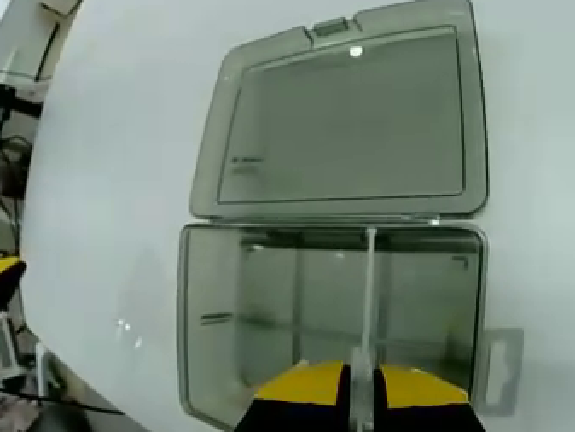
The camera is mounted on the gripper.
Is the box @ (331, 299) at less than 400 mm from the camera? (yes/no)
yes
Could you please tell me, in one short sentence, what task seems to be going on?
The gripper seems to be reaching into or handling something at an open, clear container.
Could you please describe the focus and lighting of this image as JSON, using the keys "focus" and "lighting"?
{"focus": "somewhat soft and blurry", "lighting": "fairly even, with a few bright reflections"}
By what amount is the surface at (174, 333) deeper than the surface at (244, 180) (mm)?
65
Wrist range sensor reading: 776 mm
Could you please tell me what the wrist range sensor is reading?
776 mm
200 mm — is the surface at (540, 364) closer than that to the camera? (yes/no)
yes
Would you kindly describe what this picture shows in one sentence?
A gripper with yellow and black fingers is positioned over an open, see-through container with a hinged lid on a white surface, with some clutter at the left edge.
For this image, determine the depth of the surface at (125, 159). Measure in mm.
343
